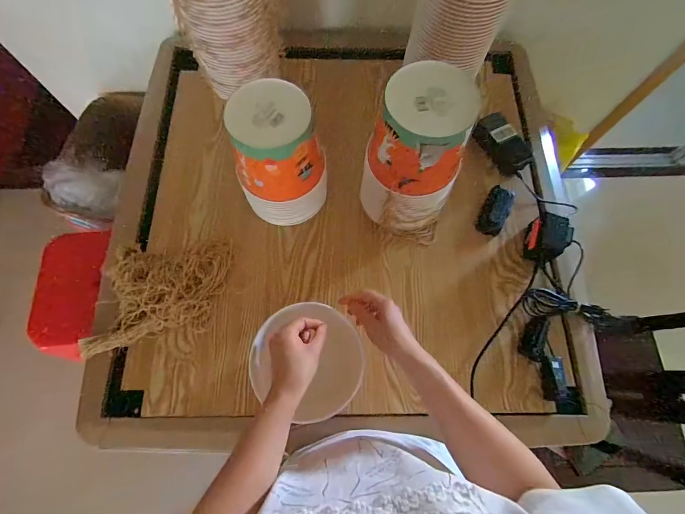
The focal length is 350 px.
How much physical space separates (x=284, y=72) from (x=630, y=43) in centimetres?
109.5

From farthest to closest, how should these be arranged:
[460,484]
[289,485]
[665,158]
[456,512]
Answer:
[665,158] → [289,485] → [460,484] → [456,512]

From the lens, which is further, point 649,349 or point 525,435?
point 649,349

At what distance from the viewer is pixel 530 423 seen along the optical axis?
703 mm

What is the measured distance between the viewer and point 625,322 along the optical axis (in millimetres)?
1047

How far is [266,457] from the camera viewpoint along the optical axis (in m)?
0.40

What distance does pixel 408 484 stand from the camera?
12.31 inches

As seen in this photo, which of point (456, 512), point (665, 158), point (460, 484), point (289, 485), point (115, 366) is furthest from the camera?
point (665, 158)

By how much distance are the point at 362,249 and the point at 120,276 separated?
0.45 metres

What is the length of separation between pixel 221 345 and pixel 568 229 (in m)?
0.67

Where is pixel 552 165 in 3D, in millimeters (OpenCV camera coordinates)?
(473, -205, 780)

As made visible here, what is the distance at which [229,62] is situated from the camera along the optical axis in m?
0.69

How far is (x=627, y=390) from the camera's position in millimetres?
1071

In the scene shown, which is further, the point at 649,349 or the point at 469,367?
the point at 649,349

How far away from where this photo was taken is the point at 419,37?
721 millimetres

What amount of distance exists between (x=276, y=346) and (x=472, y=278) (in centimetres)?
42.5

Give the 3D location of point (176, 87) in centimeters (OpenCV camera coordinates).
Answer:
(-38.1, -38.9, 79.8)

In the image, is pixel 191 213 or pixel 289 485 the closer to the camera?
pixel 289 485

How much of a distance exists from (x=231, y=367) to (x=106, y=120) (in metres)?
0.85

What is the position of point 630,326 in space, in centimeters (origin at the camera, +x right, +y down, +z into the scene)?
(86.1, 20.9, 103.9)

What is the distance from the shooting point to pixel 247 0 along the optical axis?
0.60 metres

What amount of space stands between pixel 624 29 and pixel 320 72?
1006 mm

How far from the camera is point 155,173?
0.74m
